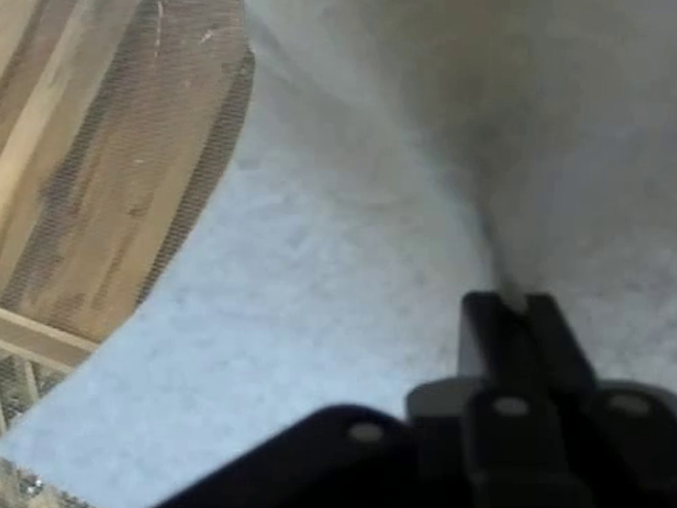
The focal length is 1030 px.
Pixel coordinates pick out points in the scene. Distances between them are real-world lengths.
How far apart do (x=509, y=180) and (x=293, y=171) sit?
0.041m

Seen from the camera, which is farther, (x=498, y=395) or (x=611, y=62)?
(x=611, y=62)

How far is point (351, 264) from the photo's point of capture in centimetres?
19.3

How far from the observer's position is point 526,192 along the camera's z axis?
17.6 centimetres

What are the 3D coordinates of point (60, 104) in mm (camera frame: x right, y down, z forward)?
(-608, -328, 2239)

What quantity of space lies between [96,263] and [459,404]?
1984 millimetres

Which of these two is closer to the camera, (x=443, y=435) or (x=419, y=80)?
(x=443, y=435)

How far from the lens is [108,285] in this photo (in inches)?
79.77

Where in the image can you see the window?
[17,108]

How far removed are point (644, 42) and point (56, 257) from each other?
6.686 feet

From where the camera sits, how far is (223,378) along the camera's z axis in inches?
8.33

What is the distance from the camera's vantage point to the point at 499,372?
13.9 cm

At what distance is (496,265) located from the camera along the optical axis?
0.175 m

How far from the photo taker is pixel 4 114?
2.305 m

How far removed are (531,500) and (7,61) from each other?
2.429 meters

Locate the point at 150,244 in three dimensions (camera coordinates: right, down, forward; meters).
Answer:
(-0.370, -0.018, 2.011)

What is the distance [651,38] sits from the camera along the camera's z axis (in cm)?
17.1
